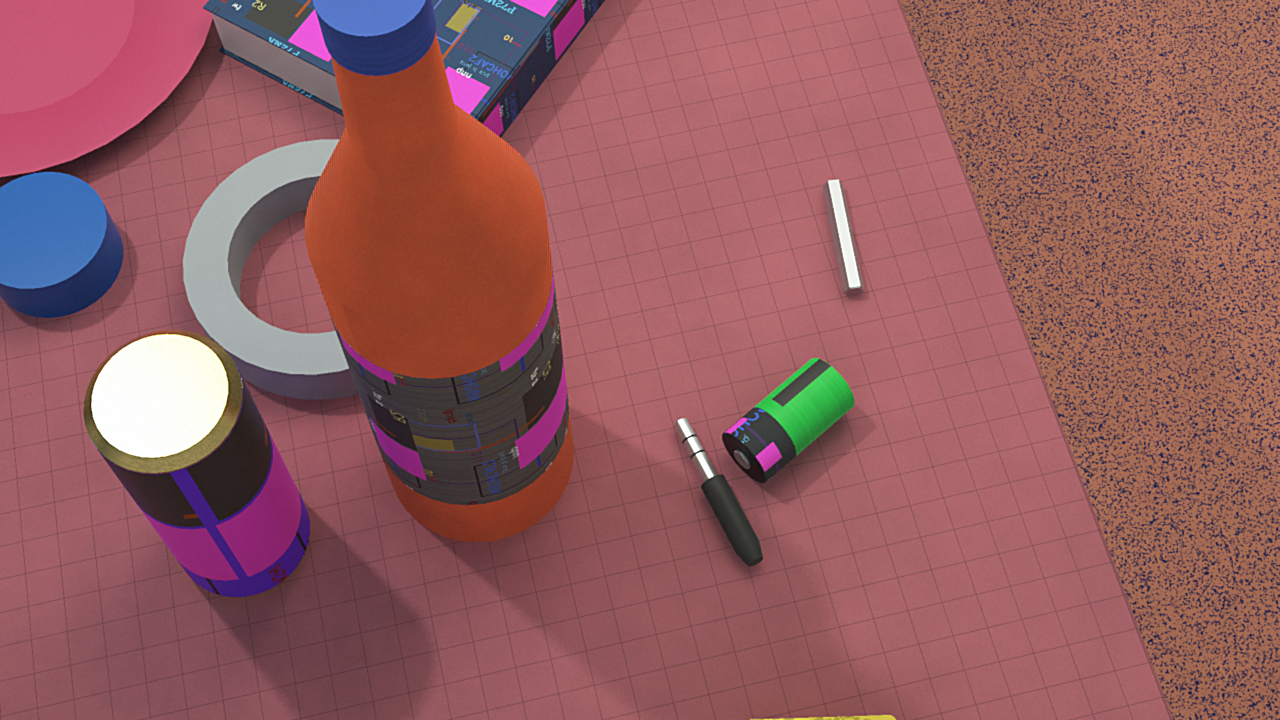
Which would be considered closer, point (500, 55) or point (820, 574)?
point (820, 574)

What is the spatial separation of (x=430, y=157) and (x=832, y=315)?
28.8 cm

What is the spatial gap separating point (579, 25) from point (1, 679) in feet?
1.232

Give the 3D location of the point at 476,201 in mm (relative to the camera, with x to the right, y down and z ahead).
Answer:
(-48, -47, 521)

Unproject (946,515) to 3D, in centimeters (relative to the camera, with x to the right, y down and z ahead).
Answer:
(12.3, 6.2, 70.8)

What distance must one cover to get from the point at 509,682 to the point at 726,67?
301mm

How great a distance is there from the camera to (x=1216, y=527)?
5.593 feet

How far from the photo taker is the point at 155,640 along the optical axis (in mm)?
690

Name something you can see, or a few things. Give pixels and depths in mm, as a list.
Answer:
- cylinder (55, 245): 740 mm
- bottle (439, 283): 530 mm

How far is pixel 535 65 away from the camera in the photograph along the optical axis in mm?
787

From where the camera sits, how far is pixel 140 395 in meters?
0.588

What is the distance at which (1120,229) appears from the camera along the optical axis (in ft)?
6.081

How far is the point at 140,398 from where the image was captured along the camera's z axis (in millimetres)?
588

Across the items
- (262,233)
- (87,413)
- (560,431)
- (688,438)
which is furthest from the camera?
(262,233)

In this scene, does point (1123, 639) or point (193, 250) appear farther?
point (193, 250)

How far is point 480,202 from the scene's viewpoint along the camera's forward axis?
1.714 ft

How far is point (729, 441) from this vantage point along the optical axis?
0.707 meters

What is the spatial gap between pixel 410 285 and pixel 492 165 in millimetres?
43
